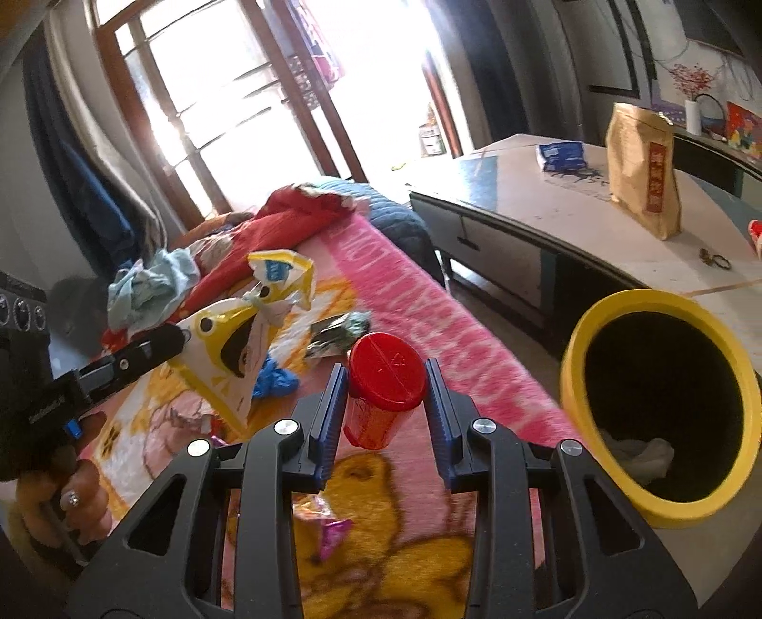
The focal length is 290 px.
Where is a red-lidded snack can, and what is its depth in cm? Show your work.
Location: (387, 374)
Edge pixels: (349, 389), (424, 394)
Size in the image = √((424 - 349)² + (394 - 389)²) = 75 px
True size ≈ 2.8 cm
Distance = focal length · true size / size in the image = 290 · 2.8 / 75 = 10.8 cm
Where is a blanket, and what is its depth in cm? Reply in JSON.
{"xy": [422, 532], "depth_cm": 14.3}
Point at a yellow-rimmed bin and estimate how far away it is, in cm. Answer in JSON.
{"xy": [628, 344], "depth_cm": 26.3}
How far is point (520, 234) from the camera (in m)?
0.603
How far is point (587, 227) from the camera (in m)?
0.488
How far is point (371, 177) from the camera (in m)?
2.584
